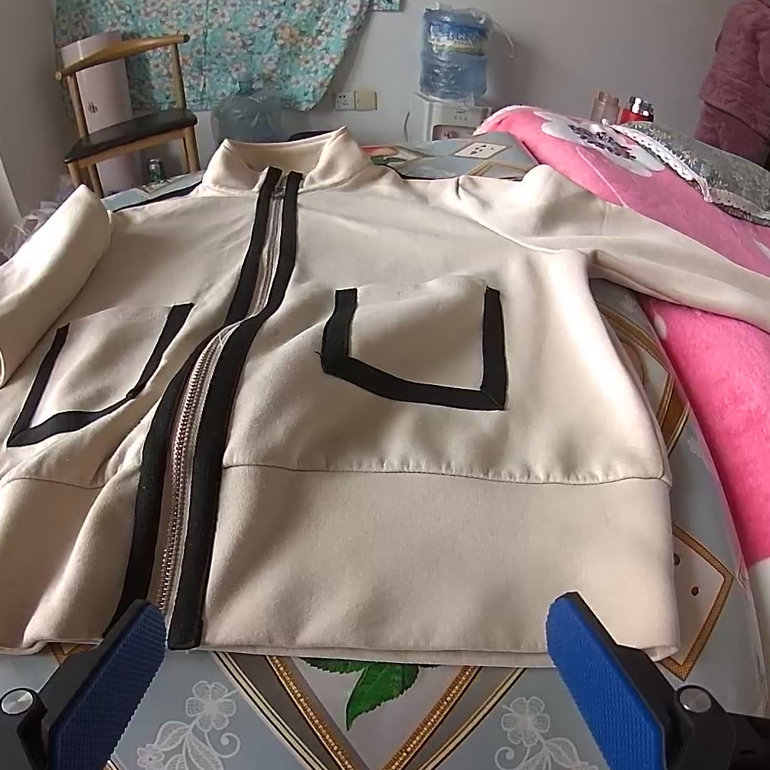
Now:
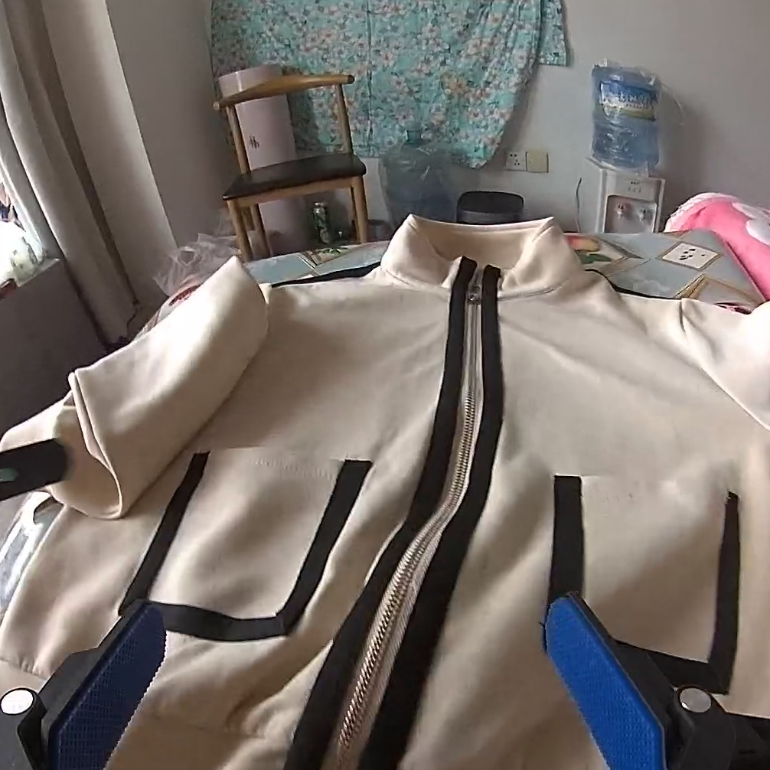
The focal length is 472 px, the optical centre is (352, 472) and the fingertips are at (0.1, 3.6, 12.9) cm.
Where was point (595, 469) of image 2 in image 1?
[368, 281]
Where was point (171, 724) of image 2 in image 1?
[54, 484]
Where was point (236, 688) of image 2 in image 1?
[99, 442]
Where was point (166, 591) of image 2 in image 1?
[44, 413]
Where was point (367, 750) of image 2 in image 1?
[197, 453]
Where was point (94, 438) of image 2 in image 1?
out of view
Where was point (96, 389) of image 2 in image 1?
out of view
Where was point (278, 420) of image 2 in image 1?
[121, 294]
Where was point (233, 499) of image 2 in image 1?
[90, 342]
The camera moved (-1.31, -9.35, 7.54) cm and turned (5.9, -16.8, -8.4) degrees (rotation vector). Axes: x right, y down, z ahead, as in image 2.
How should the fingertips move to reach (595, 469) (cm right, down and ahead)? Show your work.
In image 1: (368, 281)
Lens distortion: too large to triangulate
Depth by eye ≈ 23.7 cm
Right of the camera ≈ 13.5 cm
Down from the camera ≈ -0.2 cm
Offset = (right, down, depth) - fingertips = (13.5, -0.2, 23.7) - (0.1, 3.6, 12.9) = (13.4, -3.8, 10.8) cm
Between the fingers? no
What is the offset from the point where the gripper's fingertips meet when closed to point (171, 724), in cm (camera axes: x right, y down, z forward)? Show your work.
In image 1: (54, 484)
Lens distortion: too large to triangulate
Depth by eye ≈ 17.1 cm
Right of the camera ≈ -7.8 cm
Down from the camera ≈ 10.8 cm
Offset = (right, down, depth) - fingertips = (-7.8, 10.8, 17.1) - (0.1, 3.6, 12.9) = (-7.9, 7.2, 4.2) cm
Between the fingers? no
